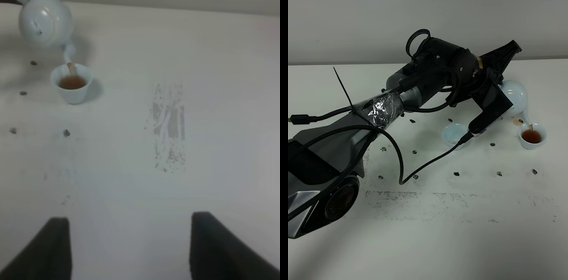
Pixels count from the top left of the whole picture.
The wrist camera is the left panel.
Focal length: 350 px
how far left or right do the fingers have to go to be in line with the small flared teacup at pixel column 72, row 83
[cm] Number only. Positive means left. 5.3
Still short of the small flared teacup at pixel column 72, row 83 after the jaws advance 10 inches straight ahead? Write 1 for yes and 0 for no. 1
